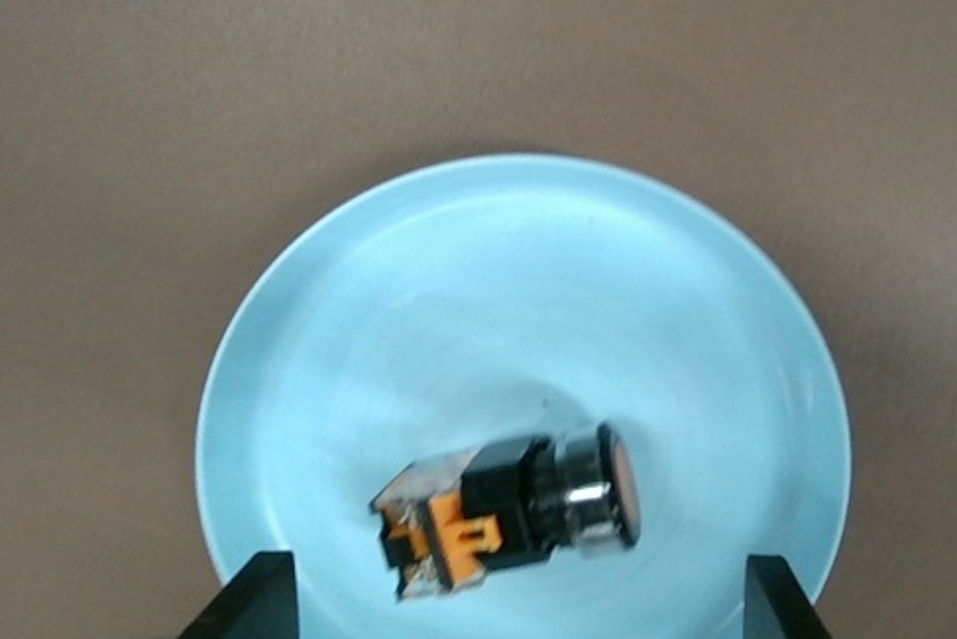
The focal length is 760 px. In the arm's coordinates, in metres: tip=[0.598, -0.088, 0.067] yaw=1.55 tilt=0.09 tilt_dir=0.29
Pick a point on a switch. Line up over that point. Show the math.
Switch: at (513, 506)
Where the gripper would land: (524, 528)
Error right in the picture ≈ -0.003 m
Error up in the picture ≈ 0.006 m
Picture right, in the arm's axes = (cos(yaw), sin(yaw)) = (cos(1.55), sin(1.55)) = (0.021, 1.000)
Picture up, in the arm's axes = (-sin(yaw), cos(yaw)) = (-1.000, 0.021)
Move = error right × picture right + error up × picture up = -0.003 × (0.021, 1.000) + 0.006 × (-1.000, 0.021) = (-0.006, -0.003) m
New position = tip + move = (0.598, -0.088) + (-0.006, -0.003) = (0.592, -0.091) m
Distance to move = √((-0.006)² + (-0.003)²) = 0.007 m
Lined up before moving (within 0.02 m)? 0.007 < 0.02, so yes
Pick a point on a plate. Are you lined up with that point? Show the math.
Plate: at (521, 284)
Where the gripper would land: (524, 528)
Error right in the picture ≈ 0.000 m
Error up in the picture ≈ 0.059 m
Picture right, in the arm's axes = (cos(yaw), sin(yaw)) = (cos(1.55), sin(1.55)) = (0.021, 1.000)
Picture up, in the arm's axes = (-sin(yaw), cos(yaw)) = (-1.000, 0.021)
Move = error right × picture right + error up × picture up = 0.000 × (0.021, 1.000) + 0.059 × (-1.000, 0.021) = (-0.059, 0.001) m
New position = tip + move = (0.598, -0.088) + (-0.059, 0.001) = (0.539, -0.087) m
Distance to move = √((-0.059)² + 0.001²) = 0.059 m
Lined up (within 0.02 m)? 0.059 ≥ 0.02, so no
